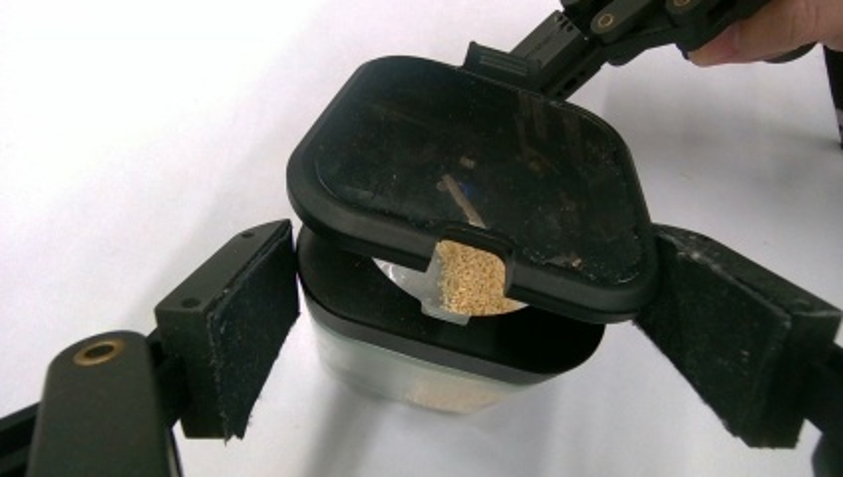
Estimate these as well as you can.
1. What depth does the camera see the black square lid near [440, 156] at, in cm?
approximately 8.4 cm
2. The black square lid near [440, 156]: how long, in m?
approximately 0.069 m
